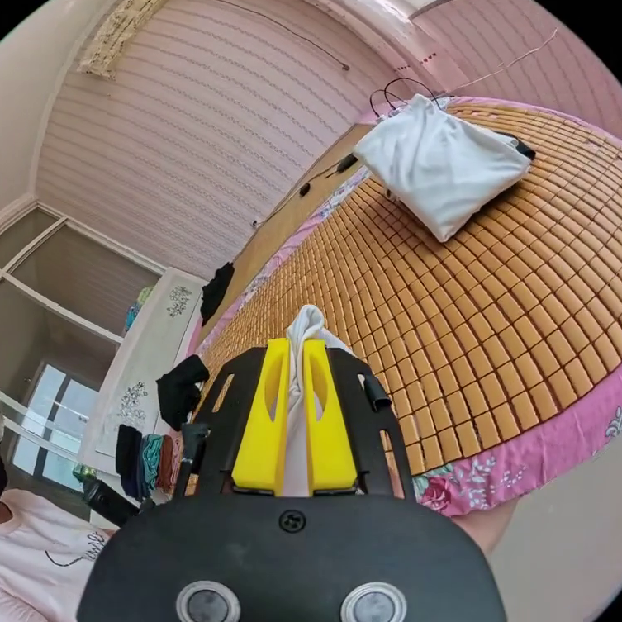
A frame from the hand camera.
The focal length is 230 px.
Input: I need the actual distance from the spot at pixel [382, 323] to the spot at pixel [439, 258], not the on-screen one.
Output: 15.8 cm
Input: I'd like to know the distance between the spot at pixel [272, 170] and the spot at pixel [201, 300].
Output: 132.1 cm
Input: Find out if the spot at pixel [201, 300] is farther than 90 cm from the camera
(yes/no)
Output: Yes
Input: Along the viewing direction, how far away is the spot at pixel [139, 266]?
Output: 193.2 cm
Input: please estimate depth for the spot at pixel [439, 258]
Output: 37.9 cm
Input: how far away is the spot at pixel [375, 263] from the camera in this shot
Output: 51.3 cm
Input: hey which is further back, the spot at pixel [272, 170] or the spot at pixel [385, 287]
Output: The spot at pixel [272, 170]
